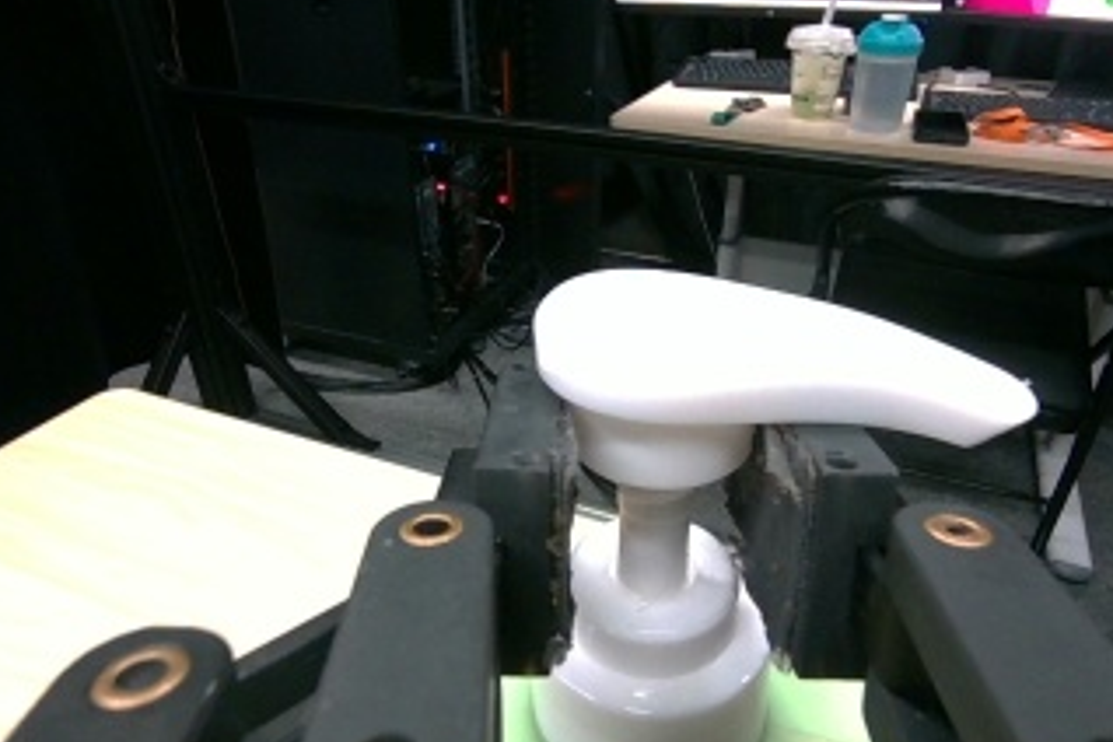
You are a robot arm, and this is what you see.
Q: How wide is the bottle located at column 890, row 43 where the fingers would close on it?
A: 7.7 cm
